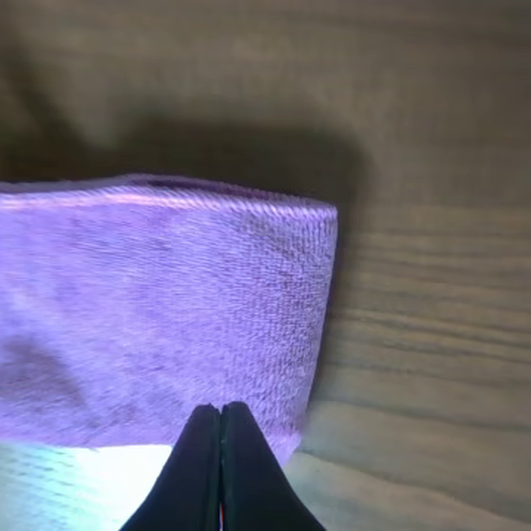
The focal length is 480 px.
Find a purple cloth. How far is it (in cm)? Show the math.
Location: (127, 289)
Endpoints: (107, 444), (125, 178)
Size in pixels = √((125 − 107)² + (444 − 178)²) = 267 px
Physical size ≈ 10.3 cm
Depth = focal length × physical size ÷ size in pixels = 480 × 10.3 ÷ 267 = 18.5 cm
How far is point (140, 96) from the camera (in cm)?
20.1
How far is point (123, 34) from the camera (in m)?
0.20
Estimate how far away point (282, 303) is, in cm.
16.8
